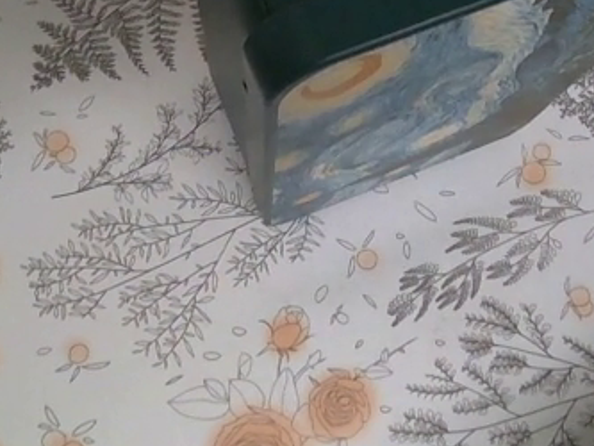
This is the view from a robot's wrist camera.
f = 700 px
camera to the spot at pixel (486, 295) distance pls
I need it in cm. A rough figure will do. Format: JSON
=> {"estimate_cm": 32}
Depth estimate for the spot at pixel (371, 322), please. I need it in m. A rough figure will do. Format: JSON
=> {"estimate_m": 0.31}
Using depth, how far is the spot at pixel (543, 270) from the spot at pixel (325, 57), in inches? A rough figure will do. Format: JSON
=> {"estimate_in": 8}
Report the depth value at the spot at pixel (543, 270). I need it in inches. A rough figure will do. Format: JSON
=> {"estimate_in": 13}
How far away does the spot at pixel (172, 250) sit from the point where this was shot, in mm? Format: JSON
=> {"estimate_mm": 309}
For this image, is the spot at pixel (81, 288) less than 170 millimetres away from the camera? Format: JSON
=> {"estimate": false}
